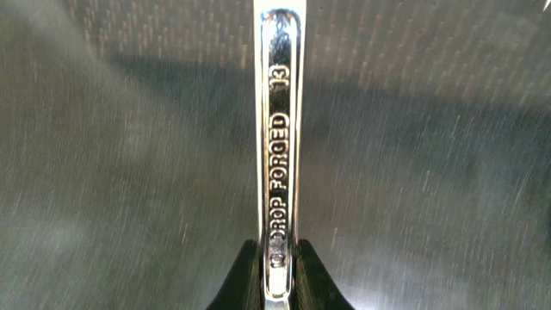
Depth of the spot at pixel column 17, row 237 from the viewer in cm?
27

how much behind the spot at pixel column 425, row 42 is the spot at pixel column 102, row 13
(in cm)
6

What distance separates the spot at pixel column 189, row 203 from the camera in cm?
27

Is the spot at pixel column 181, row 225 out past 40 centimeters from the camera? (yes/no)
No

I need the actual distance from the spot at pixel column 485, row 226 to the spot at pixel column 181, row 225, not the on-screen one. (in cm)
27

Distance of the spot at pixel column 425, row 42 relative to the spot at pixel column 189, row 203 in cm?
26

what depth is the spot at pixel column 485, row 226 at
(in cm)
24

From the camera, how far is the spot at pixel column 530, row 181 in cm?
25

